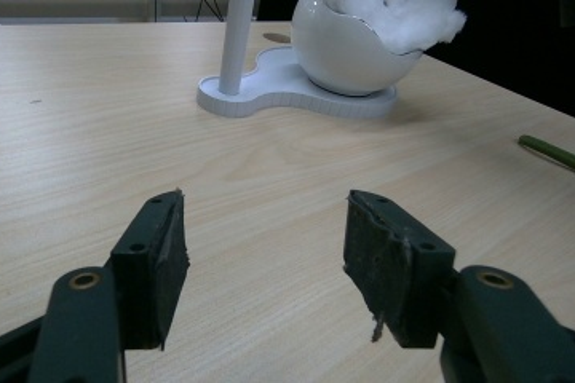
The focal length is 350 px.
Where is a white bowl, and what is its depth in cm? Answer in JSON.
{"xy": [348, 64], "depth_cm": 32.1}
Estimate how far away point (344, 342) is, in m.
0.164
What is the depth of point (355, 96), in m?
0.365
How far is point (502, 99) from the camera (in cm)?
48.3
